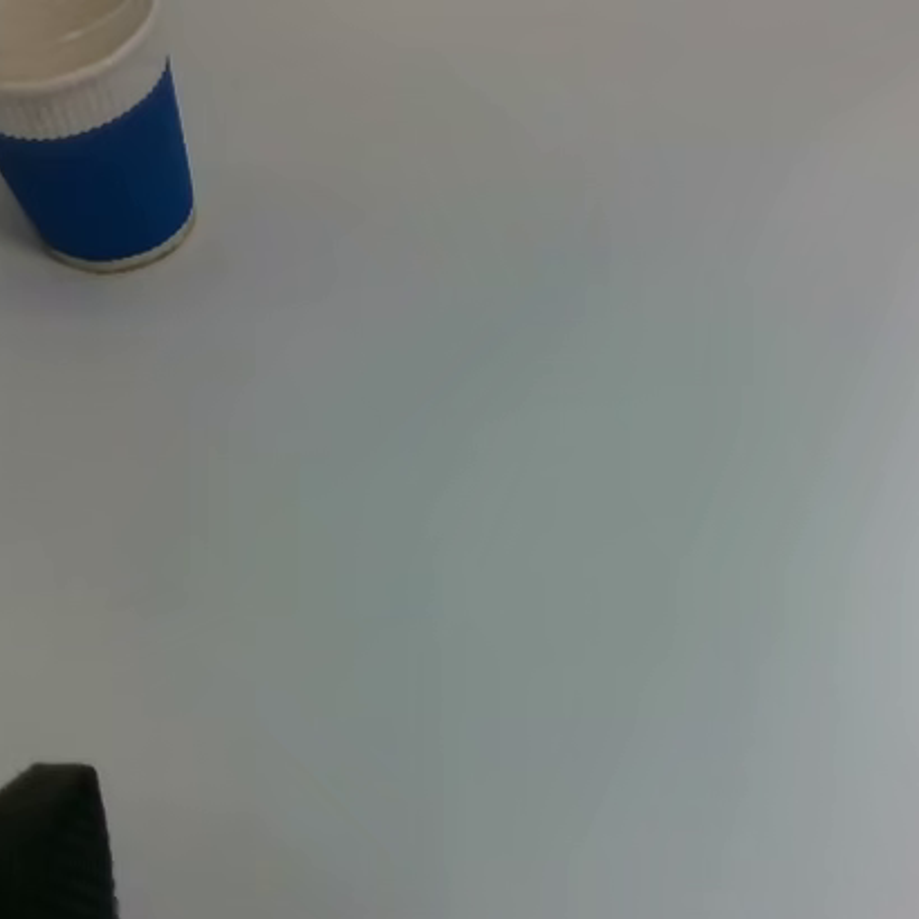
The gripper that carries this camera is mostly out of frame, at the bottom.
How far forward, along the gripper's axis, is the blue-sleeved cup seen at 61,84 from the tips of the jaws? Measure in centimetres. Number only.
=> 33
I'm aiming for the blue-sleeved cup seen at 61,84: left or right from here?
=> left
